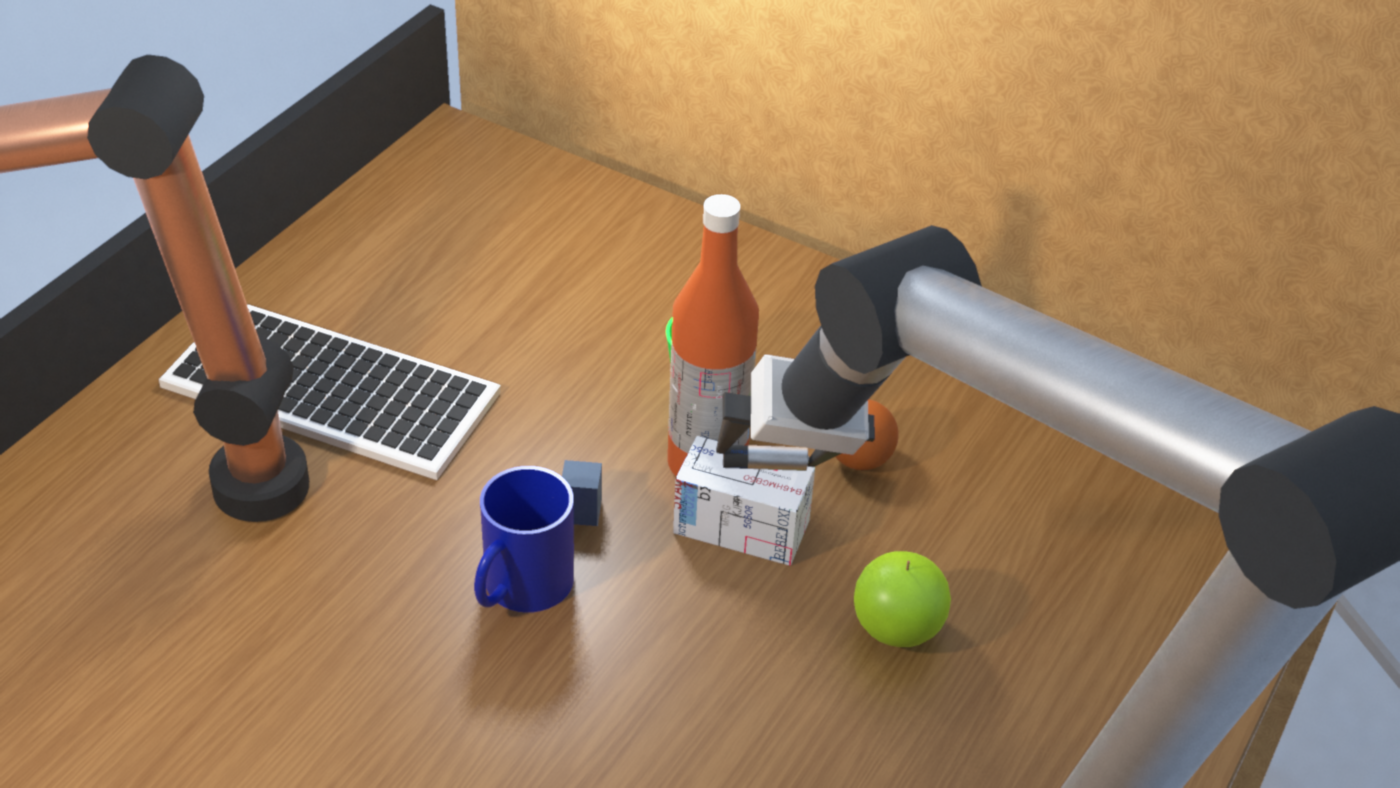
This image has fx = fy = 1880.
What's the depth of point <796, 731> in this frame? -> 1.5 m.
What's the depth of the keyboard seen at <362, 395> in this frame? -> 1.8 m.
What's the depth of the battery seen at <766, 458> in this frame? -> 1.4 m.
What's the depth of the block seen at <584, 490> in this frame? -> 1.7 m.
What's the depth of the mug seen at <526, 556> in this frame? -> 1.6 m.
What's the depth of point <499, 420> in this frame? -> 1.8 m.
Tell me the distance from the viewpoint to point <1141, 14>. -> 1.7 m.
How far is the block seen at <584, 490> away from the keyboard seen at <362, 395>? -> 0.3 m.
